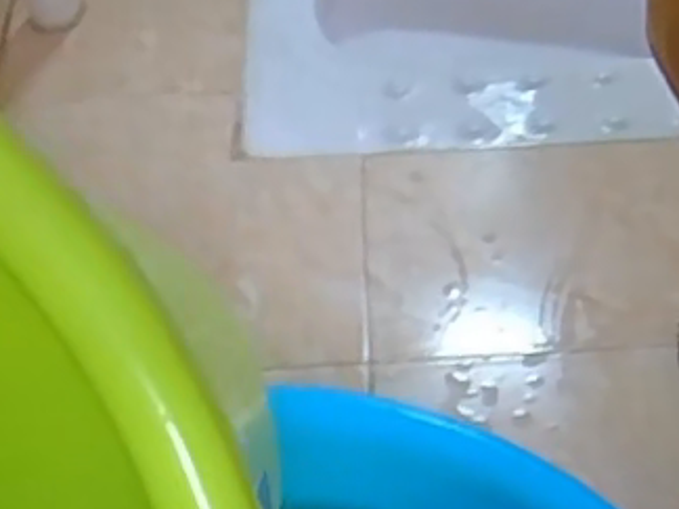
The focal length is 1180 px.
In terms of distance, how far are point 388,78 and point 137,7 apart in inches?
9.80

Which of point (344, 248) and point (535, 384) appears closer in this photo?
point (535, 384)

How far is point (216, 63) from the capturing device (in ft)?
3.445

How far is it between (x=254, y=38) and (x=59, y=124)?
218 mm

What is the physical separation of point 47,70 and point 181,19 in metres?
0.134

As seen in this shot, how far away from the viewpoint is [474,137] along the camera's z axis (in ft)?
3.152

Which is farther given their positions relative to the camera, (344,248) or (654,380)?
(344,248)

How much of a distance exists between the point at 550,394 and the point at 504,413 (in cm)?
3.4

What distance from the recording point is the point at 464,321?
835 millimetres

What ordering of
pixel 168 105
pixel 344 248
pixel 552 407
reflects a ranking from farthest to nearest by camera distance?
pixel 168 105 → pixel 344 248 → pixel 552 407

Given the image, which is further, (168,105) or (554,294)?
(168,105)

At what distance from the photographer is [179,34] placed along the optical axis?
3.497 feet

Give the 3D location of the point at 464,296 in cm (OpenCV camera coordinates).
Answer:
(9.0, 3.0, 85.1)

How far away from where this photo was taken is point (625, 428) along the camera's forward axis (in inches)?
30.50

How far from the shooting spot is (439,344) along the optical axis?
827 mm

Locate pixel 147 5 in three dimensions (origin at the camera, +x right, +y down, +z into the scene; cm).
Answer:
(-17.5, -22.9, 111.0)

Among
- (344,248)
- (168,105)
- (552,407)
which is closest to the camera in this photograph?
(552,407)

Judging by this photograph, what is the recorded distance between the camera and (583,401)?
0.791 m

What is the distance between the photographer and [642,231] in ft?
2.889

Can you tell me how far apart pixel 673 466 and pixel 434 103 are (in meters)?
0.386

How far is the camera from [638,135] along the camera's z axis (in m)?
0.955

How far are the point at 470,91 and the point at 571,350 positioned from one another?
283 mm

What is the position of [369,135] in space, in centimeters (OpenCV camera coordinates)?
(2.6, -10.0, 99.6)
